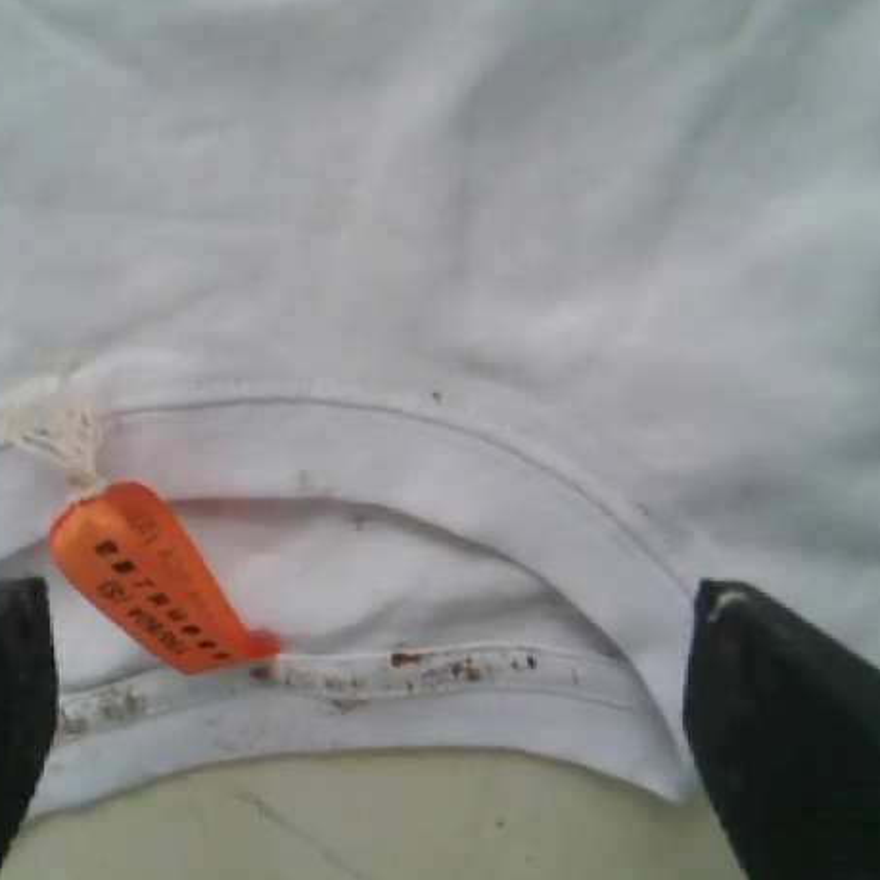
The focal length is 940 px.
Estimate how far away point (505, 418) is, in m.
0.17
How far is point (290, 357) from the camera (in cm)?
16.0
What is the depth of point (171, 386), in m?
0.16
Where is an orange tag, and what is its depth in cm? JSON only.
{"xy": [123, 545], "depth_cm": 15.0}
